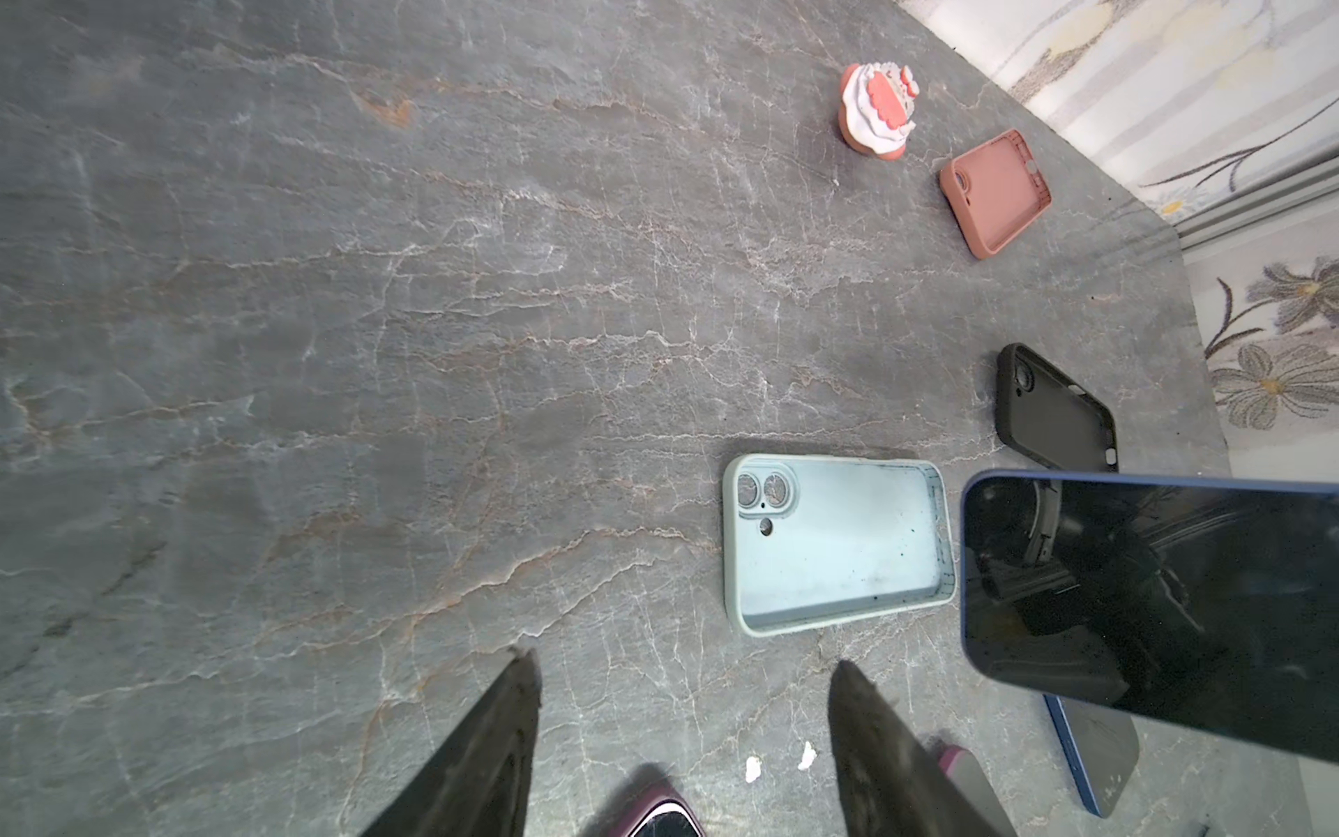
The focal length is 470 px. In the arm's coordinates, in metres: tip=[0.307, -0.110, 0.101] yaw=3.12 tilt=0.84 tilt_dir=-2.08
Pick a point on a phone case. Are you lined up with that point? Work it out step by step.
Phone case: pixel (839, 550)
Spot straight below the gripper: (561, 619)
Error right in the image ≈ 0.141 m
Error up in the image ≈ 0.023 m
Image right, in the arm's axes = (cos(yaw), sin(yaw)) = (cos(3.12), sin(3.12)) = (-1.000, 0.022)
Image up, in the arm's axes = (-sin(yaw), cos(yaw)) = (-0.022, -1.000)
Move = error right × image right + error up × image up = 0.141 × (-1.000, 0.022) + 0.023 × (-0.022, -1.000) = (-0.142, -0.020) m
New position = tip + move = (0.307, -0.110) + (-0.142, -0.020) = (0.165, -0.130) m
Length of the move = √((-0.142)² + (-0.020)²) = 0.143 m
Lined up (within 0.02 m)? 0.143 ≥ 0.02, so no
